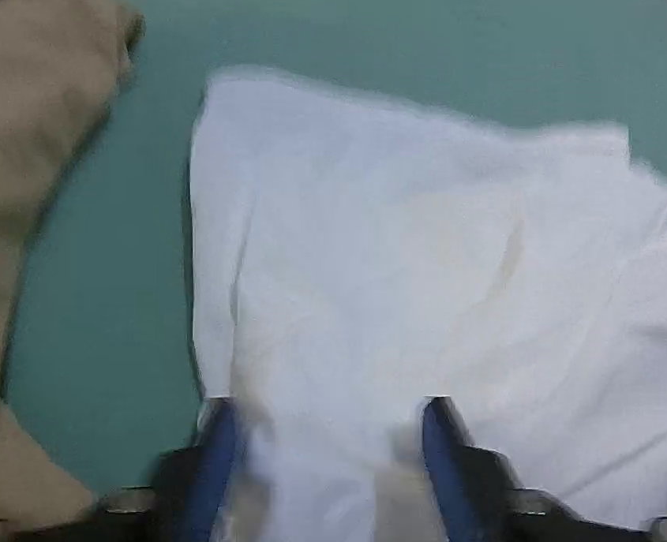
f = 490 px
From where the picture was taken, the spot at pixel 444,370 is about 15 cm away.
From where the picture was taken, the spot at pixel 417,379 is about 15 cm away.
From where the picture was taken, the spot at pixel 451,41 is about 34 cm away.
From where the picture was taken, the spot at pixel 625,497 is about 13 cm away.
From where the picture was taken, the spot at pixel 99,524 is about 7 cm away.
